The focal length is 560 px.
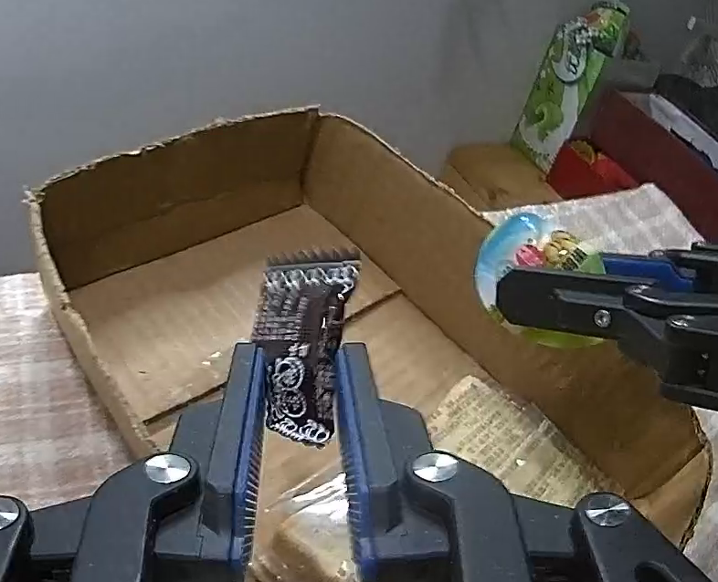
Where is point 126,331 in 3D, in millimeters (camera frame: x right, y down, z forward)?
(-101, 20, 232)

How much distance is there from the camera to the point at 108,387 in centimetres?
16.3

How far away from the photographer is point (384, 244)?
11.69 inches

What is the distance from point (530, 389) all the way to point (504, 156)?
30.61 inches

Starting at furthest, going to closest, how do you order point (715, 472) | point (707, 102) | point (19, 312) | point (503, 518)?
point (707, 102) > point (715, 472) > point (19, 312) > point (503, 518)

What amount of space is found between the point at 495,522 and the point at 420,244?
21.6 centimetres

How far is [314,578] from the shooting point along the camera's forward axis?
6.15 inches

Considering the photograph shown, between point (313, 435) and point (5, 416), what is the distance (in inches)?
6.01

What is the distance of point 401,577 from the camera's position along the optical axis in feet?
0.25

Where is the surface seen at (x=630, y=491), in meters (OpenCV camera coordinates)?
(0.131, 0.099, 0.235)

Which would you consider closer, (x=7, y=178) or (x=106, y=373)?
(x=106, y=373)

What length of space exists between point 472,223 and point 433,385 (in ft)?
0.26

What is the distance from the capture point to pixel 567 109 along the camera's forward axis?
2.863 feet

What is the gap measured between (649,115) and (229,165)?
2.572ft

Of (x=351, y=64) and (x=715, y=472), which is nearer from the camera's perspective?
(x=715, y=472)

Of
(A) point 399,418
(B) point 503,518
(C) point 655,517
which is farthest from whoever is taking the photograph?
(C) point 655,517

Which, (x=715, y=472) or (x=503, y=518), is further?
(x=715, y=472)

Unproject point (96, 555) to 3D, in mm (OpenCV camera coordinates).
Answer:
(-33, 36, 62)

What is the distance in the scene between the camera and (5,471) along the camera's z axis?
178 mm

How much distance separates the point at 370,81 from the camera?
2.463 ft

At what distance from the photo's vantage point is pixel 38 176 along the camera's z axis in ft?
1.99

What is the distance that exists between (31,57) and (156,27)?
148 mm

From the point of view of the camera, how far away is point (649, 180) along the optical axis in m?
0.82
